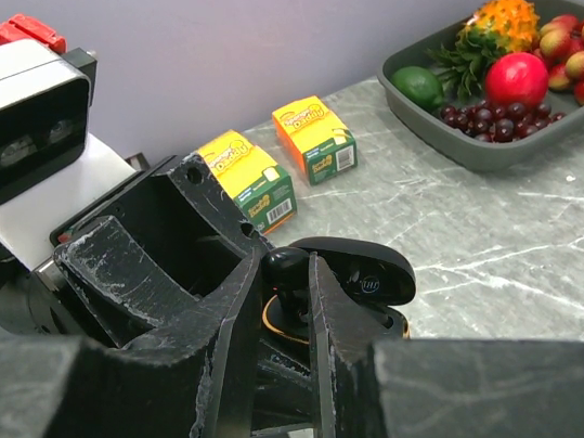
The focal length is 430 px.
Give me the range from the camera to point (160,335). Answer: It's about 81 mm away.
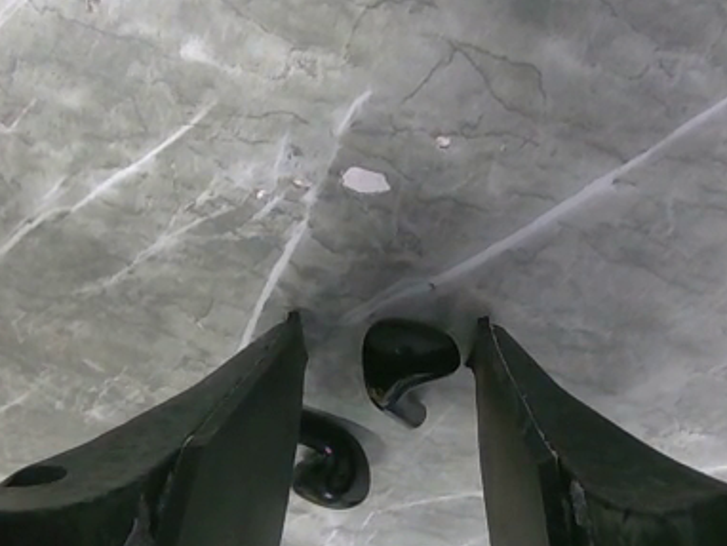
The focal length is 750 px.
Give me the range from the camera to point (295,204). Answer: It's about 133 mm away.
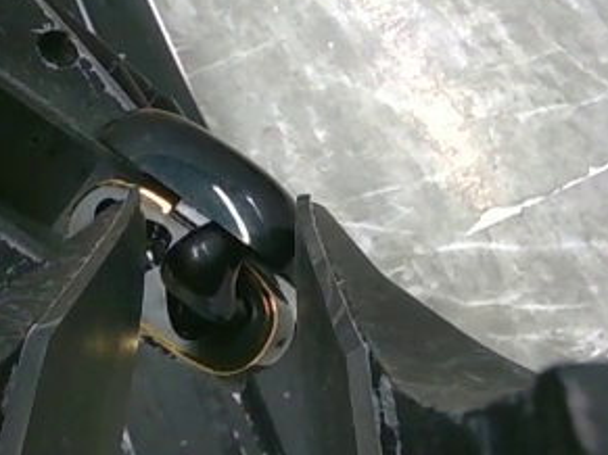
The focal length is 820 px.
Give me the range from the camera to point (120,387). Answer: It's about 130 mm away.
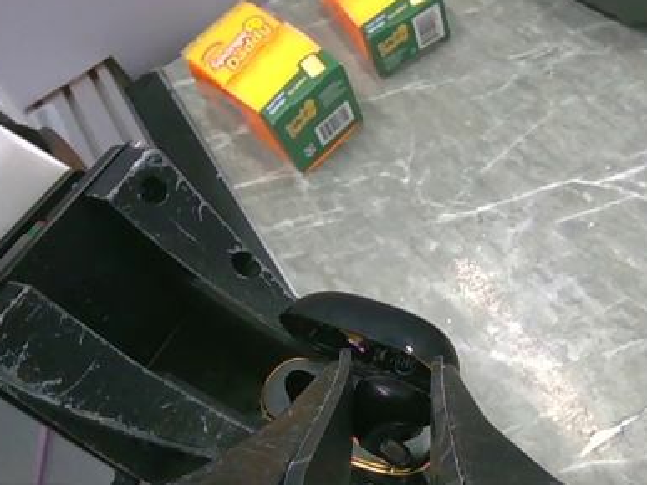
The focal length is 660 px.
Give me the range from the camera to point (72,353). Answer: It's about 171 mm away.
